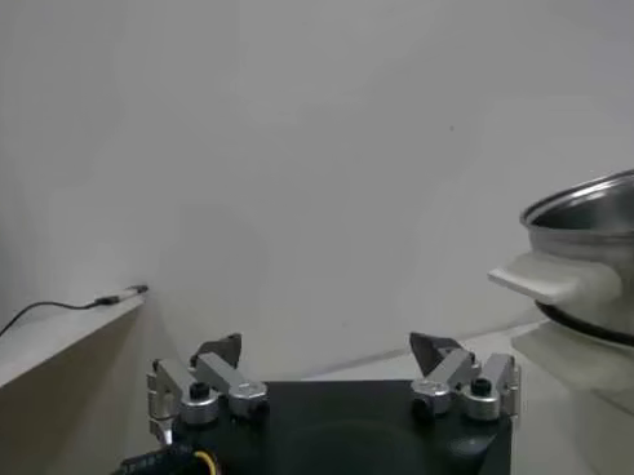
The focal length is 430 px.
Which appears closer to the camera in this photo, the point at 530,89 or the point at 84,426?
the point at 530,89

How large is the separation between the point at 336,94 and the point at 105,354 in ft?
1.911

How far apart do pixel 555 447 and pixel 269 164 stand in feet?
1.648

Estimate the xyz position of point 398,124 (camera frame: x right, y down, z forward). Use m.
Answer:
(0.121, -0.168, 0.638)

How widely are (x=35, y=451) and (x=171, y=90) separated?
0.700 m

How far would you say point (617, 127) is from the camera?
620 mm

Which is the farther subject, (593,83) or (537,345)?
(593,83)

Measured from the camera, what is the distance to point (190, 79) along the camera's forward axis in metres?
0.647

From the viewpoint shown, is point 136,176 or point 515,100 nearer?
point 515,100

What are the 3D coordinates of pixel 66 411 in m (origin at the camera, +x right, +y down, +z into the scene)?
(-0.454, 0.314, 0.745)

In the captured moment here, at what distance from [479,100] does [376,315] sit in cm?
36.0

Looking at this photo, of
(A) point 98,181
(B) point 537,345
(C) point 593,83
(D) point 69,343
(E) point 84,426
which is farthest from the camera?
(E) point 84,426

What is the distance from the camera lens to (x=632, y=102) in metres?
0.614

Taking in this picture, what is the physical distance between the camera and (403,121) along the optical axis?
63.7cm

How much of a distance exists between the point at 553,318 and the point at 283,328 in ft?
1.493

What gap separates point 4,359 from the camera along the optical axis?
465mm

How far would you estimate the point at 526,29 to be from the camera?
60.9cm

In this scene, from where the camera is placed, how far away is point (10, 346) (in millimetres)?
533

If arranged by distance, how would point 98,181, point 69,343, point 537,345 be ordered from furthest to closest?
point 98,181 → point 69,343 → point 537,345

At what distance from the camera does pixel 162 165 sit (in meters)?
0.669

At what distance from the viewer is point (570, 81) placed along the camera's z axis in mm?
615

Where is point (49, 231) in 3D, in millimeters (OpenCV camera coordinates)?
(-451, -10, 698)

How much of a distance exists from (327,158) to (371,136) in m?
0.073
